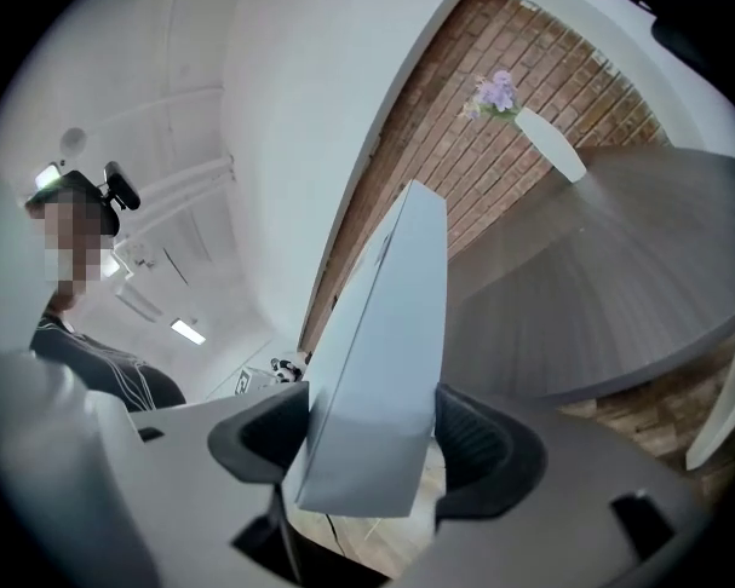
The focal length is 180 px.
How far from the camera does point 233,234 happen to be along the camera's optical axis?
2446mm

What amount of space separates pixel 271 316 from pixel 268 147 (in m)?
3.431

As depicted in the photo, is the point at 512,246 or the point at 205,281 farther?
the point at 205,281

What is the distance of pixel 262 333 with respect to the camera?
4.462m

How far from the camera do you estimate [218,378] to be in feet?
11.636

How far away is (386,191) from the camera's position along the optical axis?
94.5 cm

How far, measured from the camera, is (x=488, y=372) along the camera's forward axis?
344 millimetres

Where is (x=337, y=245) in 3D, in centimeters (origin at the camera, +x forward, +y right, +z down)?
(143.2, -24.3, -39.5)

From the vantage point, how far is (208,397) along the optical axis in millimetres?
3237

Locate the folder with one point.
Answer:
(383,349)

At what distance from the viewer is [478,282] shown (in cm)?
58.6

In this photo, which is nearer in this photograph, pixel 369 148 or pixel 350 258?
pixel 369 148

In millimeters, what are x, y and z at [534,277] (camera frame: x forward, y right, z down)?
(364, 418, -42)

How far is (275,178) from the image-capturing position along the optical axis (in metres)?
1.190

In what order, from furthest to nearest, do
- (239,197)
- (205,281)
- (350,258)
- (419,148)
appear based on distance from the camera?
1. (205,281)
2. (239,197)
3. (350,258)
4. (419,148)

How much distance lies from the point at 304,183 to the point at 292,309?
6.301ft

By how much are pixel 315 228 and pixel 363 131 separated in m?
0.734

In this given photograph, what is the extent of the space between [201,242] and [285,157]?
214.4 cm
